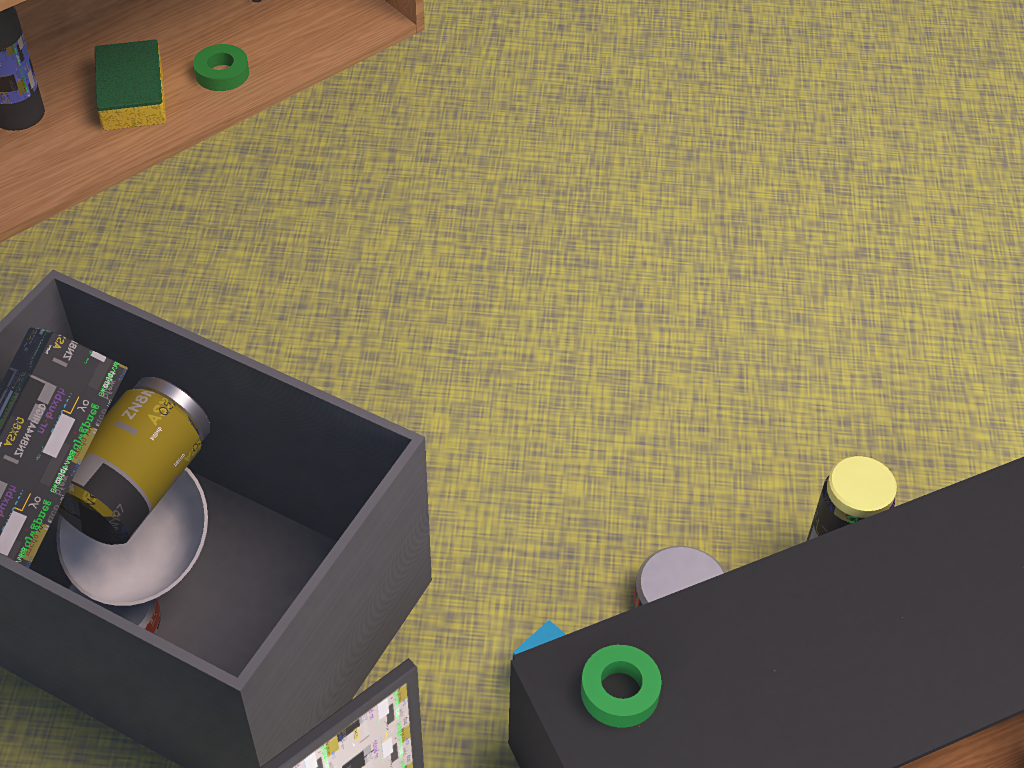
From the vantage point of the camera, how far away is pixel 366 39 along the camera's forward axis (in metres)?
1.876

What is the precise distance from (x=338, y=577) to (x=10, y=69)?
83.7cm

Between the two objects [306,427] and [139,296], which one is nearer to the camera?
[306,427]

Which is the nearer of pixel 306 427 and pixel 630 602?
pixel 306 427

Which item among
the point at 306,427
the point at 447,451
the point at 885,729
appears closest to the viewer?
the point at 885,729

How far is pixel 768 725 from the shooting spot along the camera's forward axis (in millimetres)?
1158

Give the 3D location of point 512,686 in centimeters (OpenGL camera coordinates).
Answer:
(0.0, -24.1, -121.3)

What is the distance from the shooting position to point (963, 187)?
1744mm

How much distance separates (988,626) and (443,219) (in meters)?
0.764

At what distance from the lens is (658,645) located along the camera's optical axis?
1.200 meters

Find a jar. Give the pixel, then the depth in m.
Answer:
[134, 460], 1.253 m

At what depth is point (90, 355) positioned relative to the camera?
119.6 centimetres

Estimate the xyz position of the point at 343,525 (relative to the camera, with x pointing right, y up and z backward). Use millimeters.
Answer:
(-154, -130, -1395)

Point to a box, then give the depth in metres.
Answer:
[46, 431], 1.184 metres

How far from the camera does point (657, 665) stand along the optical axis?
3.899ft

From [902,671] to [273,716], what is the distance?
1.605ft

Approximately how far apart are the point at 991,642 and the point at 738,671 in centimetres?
20.5

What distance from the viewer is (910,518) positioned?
1.280 meters

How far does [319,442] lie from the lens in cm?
130.8
